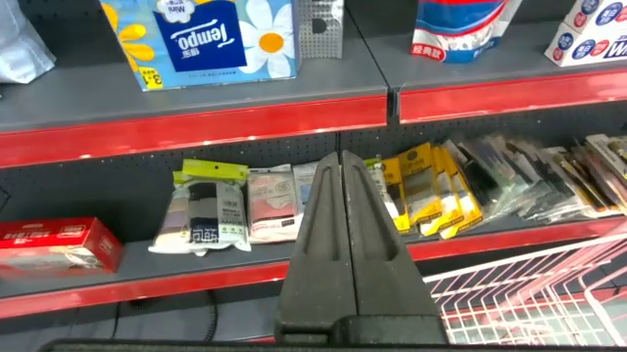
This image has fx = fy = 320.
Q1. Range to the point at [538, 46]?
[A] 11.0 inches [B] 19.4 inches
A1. B

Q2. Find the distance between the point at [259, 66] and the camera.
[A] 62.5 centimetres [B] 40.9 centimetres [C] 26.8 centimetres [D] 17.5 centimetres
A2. B

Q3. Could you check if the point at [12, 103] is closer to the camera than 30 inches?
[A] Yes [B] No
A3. A

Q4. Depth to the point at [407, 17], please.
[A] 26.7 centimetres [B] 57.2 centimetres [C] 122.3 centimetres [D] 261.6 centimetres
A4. B

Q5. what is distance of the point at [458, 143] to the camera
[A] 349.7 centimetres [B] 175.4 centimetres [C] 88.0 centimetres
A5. C

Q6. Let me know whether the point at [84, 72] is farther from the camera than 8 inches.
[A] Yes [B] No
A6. A

